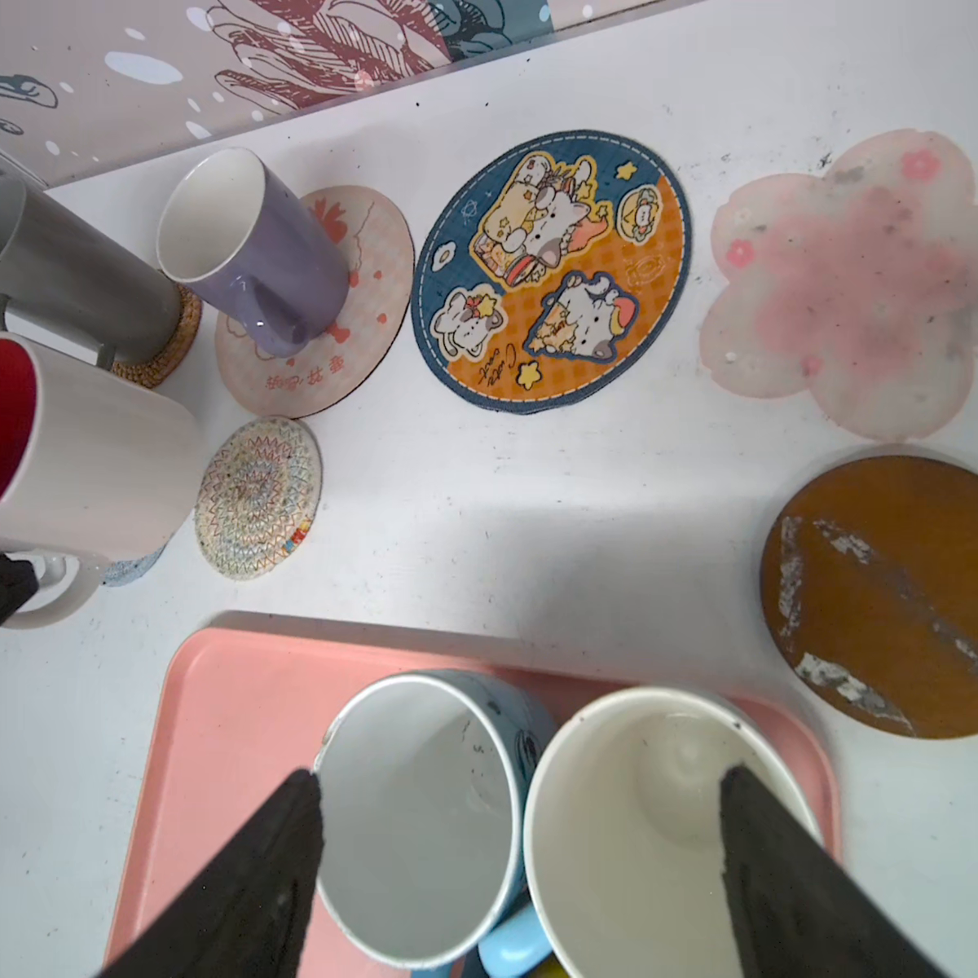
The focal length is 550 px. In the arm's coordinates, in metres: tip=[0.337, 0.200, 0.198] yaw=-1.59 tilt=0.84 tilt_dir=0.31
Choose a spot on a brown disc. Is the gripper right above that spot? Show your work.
Brown disc: pixel (916, 592)
Where the gripper would land: (653, 724)
Offset right in the picture ≈ 0.112 m
Offset up in the picture ≈ 0.051 m
Picture right, in the arm's axes = (cos(yaw), sin(yaw)) = (cos(-1.59), sin(-1.59)) = (-0.019, -1.000)
Picture up, in the arm's axes = (-sin(yaw), cos(yaw)) = (1.000, -0.019)
Move = offset right × picture right + offset up × picture up = 0.112 × (-0.019, -1.000) + 0.051 × (1.000, -0.019) = (0.049, -0.113) m
Goal = tip + move = (0.337, 0.200) + (0.049, -0.113) = (0.386, 0.087) m
Distance to move = √(0.049² + (-0.113)²) = 0.123 m
Lined up (within 0.02 m)? 0.123 ≥ 0.02, so no
